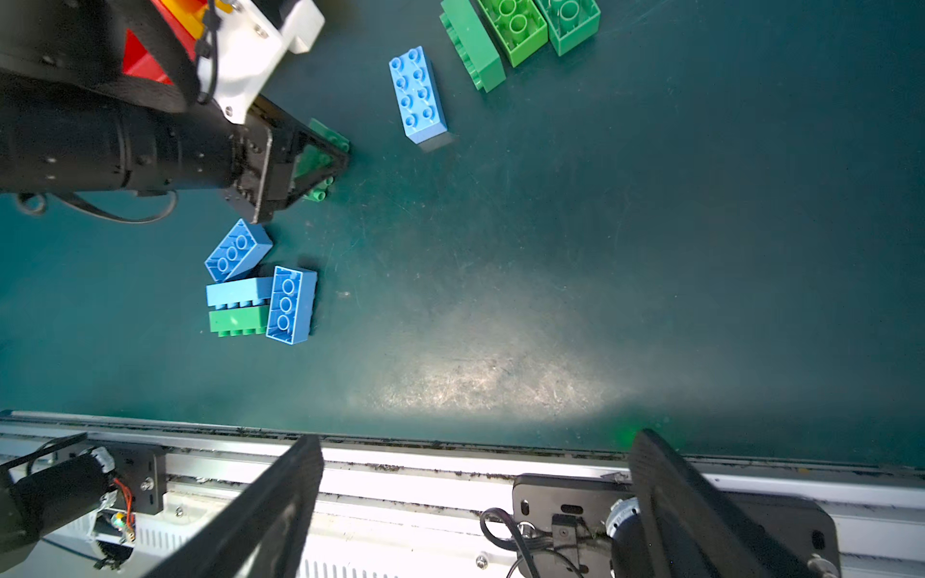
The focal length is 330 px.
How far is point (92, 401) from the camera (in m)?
0.408
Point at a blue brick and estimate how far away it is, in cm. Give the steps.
Location: (294, 282)
Edges: (285, 342), (296, 269)
Apparent size = sqrt((296 - 285)^2 + (342 - 269)^2) = 74 px
Actual size: about 6.4 cm
Distance = focal length * actual size / apparent size = 330 * 6.4 / 74 = 28.5 cm
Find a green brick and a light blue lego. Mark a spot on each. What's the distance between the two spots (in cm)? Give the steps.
Green brick: at (477, 51), depth: about 23.9 cm
Light blue lego: at (412, 79), depth: about 26.4 cm
Offset in the image plane: about 5.1 cm
Depth offset = 26.4 - 23.9 = 2.5 cm
Total distance = sqrt(offset in the image plane^2 + depth offset^2) = sqrt(5.1^2 + 2.5^2) = 5.7 cm
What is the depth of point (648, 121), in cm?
23.3
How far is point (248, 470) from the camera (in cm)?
32.7
